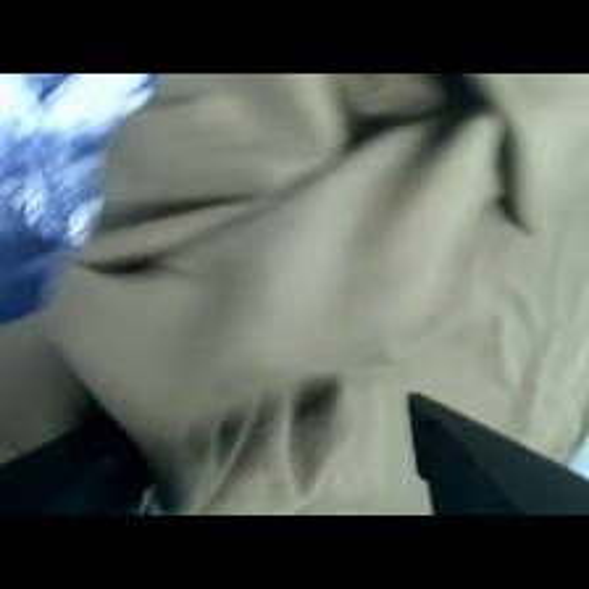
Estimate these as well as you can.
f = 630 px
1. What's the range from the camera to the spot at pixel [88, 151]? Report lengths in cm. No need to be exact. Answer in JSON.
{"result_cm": 20}
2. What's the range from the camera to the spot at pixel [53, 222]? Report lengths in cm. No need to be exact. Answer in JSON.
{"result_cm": 20}
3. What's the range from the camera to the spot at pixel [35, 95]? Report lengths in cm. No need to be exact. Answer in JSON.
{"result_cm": 18}
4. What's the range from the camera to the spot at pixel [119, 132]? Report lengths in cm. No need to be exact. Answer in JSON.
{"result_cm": 20}
